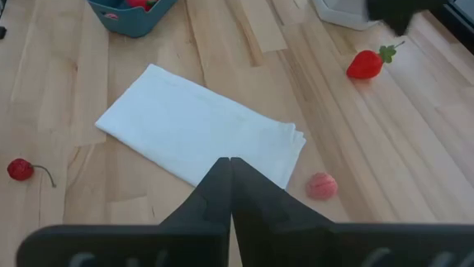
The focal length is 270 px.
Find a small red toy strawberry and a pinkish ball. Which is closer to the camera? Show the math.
Small red toy strawberry: at (364, 69), depth ≈ 35.0 cm
Pinkish ball: at (322, 187), depth ≈ 27.3 cm
Comparison: 27.3 < 35.0
Answer: pinkish ball
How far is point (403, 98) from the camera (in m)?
0.348
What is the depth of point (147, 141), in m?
0.324
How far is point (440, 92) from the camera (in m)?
0.352
